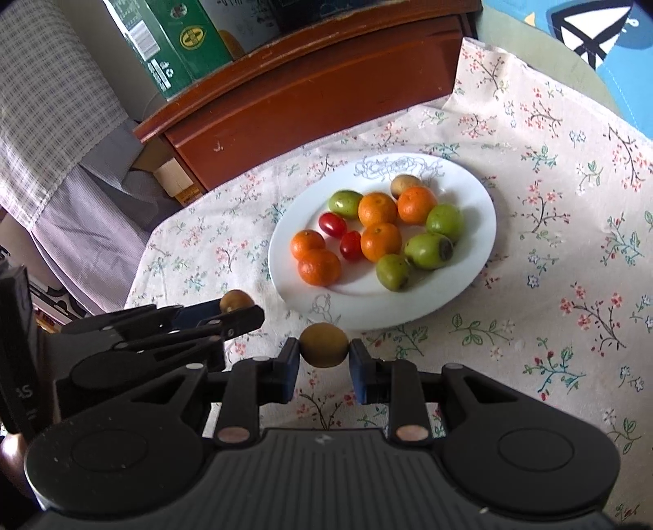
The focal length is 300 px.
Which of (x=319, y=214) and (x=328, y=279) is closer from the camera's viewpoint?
(x=328, y=279)

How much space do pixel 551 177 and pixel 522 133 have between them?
7.3cm

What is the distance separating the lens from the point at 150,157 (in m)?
0.566

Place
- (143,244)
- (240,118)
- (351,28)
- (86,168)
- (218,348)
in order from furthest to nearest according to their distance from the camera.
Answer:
(143,244) → (86,168) → (240,118) → (351,28) → (218,348)

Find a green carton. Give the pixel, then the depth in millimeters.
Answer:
(171, 41), 248 millimeters

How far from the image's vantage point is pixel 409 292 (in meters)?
0.205

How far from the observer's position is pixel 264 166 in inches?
16.06

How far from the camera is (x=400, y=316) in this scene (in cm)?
19.3

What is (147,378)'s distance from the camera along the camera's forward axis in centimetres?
11.4

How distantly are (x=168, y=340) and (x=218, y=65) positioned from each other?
0.316 meters

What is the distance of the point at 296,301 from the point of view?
0.771ft

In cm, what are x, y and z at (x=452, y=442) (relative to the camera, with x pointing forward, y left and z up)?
(5.2, -2.7, -3.5)

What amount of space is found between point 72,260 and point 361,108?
2.141ft

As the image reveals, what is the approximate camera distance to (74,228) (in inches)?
18.59

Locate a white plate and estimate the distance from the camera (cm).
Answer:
(469, 191), 23.5 cm

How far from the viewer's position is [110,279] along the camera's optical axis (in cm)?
56.8

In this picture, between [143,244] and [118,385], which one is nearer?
[118,385]

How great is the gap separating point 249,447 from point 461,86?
413mm

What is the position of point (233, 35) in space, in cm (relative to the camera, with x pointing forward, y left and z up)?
(28.1, 11.0, 29.8)
